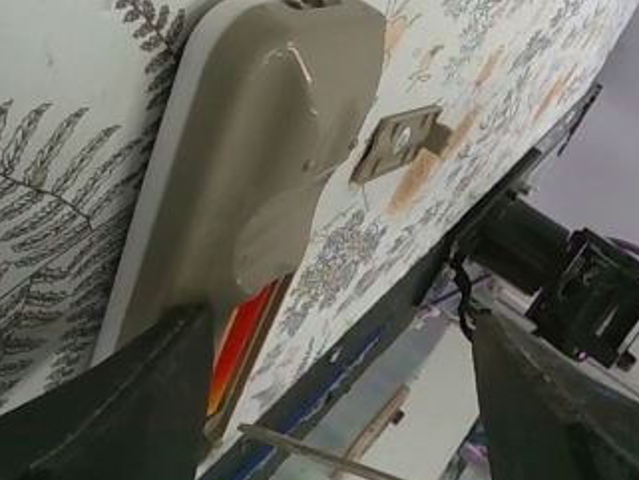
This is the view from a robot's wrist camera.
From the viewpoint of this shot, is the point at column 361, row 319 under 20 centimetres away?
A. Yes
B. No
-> B.
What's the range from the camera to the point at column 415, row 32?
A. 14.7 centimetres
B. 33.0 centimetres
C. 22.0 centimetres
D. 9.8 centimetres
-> C.
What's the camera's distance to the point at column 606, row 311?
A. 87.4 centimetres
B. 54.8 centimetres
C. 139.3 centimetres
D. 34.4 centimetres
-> B.
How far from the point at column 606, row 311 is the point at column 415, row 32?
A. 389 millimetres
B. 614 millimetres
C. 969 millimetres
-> A.
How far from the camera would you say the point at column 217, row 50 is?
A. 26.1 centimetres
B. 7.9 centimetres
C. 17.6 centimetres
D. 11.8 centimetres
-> D.
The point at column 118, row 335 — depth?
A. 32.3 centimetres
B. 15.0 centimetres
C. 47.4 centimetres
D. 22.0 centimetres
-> B.
